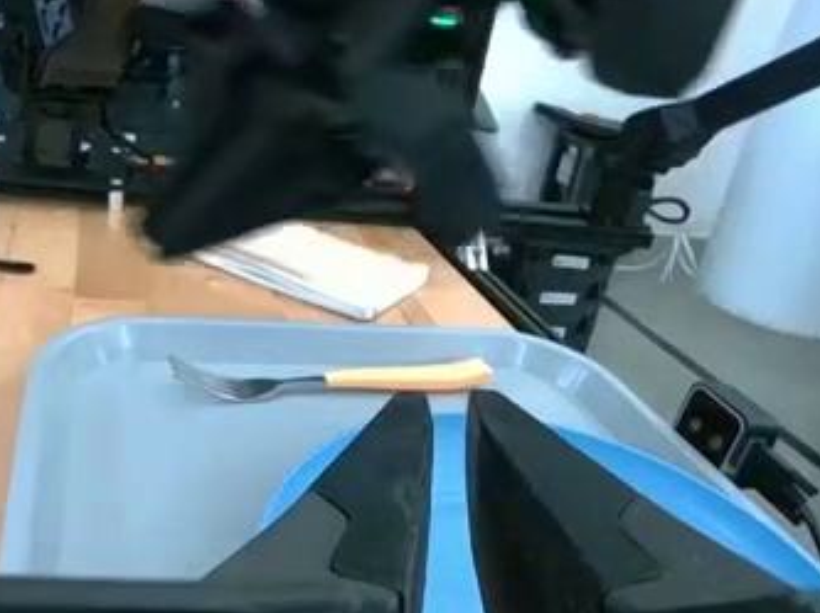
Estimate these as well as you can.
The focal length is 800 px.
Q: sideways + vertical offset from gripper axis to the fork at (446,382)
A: 4.0 cm to the right; 18.8 cm down
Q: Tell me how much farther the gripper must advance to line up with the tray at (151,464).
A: 25.2 cm
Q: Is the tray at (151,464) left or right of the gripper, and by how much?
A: 12.2 cm to the left
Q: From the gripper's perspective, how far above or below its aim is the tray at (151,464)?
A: 16.9 cm down
